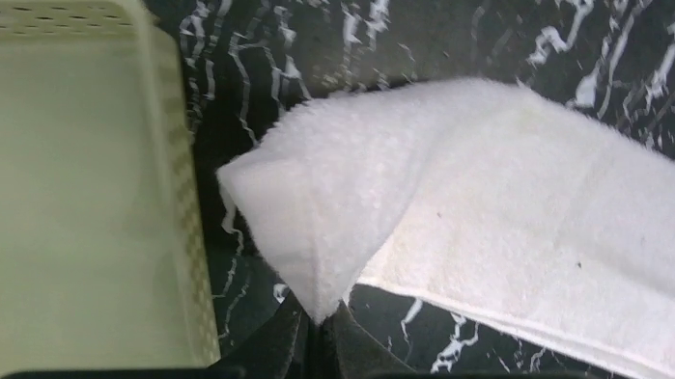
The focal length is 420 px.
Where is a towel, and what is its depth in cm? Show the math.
Location: (442, 192)
Opposite edges: (472, 318), (523, 87)
Size in the image = √((523 − 472)² + (318 − 87)²) = 237 px
Actual size ≈ 16.6 cm
Distance = focal length × actual size ÷ size in the image = 420 × 16.6 ÷ 237 = 29.4 cm
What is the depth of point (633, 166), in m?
0.286
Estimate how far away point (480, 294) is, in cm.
30.7
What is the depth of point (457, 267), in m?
0.296
